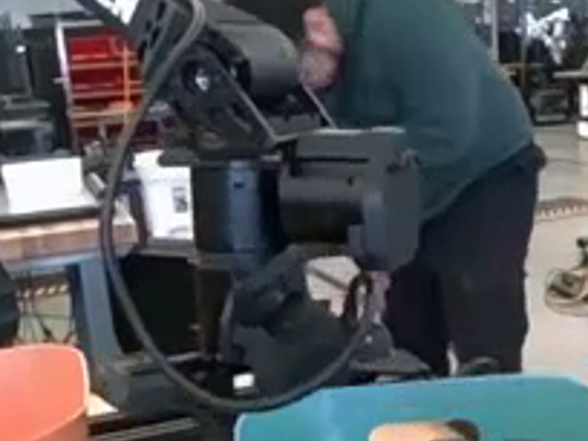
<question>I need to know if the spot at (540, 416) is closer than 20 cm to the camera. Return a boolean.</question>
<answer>false</answer>
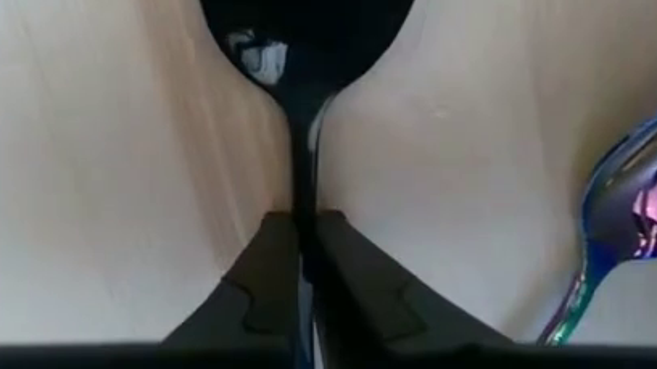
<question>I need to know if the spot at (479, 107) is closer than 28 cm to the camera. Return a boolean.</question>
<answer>true</answer>
